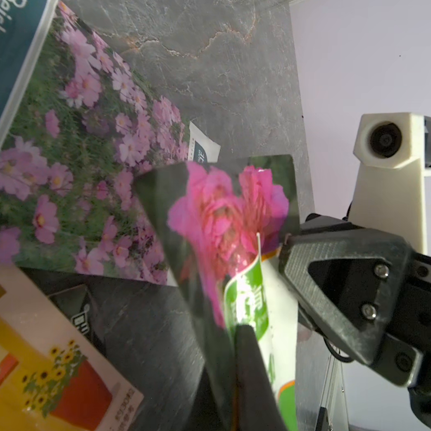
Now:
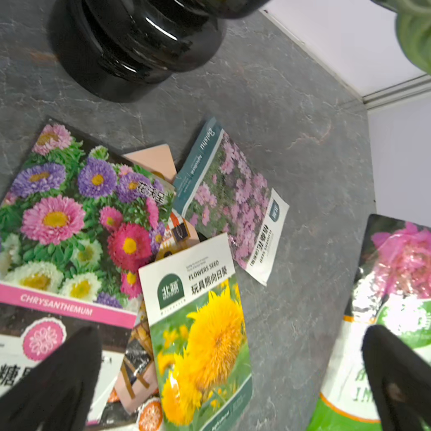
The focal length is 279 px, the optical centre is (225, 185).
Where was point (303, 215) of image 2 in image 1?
[237, 154]
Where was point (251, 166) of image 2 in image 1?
[144, 84]
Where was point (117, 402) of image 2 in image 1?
out of view
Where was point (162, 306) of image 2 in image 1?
out of view
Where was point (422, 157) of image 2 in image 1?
[350, 58]
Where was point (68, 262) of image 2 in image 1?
out of view
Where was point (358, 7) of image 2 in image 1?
out of view
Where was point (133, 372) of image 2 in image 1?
out of view
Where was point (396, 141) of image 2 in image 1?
[321, 40]
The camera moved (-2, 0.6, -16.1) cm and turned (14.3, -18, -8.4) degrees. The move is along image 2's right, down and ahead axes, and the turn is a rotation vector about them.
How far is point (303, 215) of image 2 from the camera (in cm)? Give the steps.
Same point in image 1: (237, 154)
Lens distortion: small
Without the rotation = (237, 154) rotated by (-14.3, 18, 8.4) degrees = (329, 234)
Parallax in x = 329 − 303 = 26 px
Pixels from centre = 329 − 225 = 104 px
Depth = (focal length × move right − pixels from centre × move ahead) ÷ parallax = (279 × (-2) − 104 × (-16.1)) ÷ 26 = (-558 − (-1674.4)) ÷ 26 = 1116.4 ÷ 26 = 42.9 cm
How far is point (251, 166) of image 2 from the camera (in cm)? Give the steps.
Same point in image 1: (144, 84)
Lens distortion: small, but non-square pixels can throw off triangulation
Estimated depth ≈ 35.8 cm
